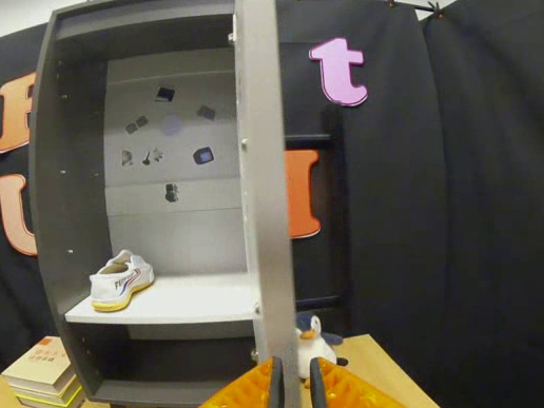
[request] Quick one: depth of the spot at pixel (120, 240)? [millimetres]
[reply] 755
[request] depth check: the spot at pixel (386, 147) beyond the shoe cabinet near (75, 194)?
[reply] yes
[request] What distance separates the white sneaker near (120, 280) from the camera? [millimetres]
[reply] 530
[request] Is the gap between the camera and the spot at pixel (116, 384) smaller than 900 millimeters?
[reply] yes
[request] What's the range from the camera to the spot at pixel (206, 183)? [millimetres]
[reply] 774
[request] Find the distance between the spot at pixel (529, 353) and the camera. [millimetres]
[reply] 665
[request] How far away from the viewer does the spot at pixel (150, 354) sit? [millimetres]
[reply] 653
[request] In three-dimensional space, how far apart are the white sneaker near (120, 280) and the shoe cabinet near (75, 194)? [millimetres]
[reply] 217
